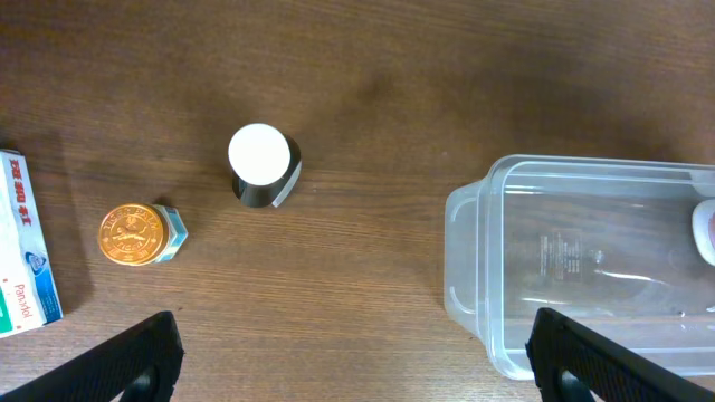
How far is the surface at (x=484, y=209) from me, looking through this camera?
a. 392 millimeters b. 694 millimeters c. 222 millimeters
c.
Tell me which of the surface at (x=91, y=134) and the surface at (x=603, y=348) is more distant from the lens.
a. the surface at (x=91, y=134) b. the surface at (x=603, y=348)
a.
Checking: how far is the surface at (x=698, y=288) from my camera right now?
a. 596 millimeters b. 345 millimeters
b.
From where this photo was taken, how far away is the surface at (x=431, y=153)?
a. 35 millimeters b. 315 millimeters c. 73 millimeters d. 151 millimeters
b.
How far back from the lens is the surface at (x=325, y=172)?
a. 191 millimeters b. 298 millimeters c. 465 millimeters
b.
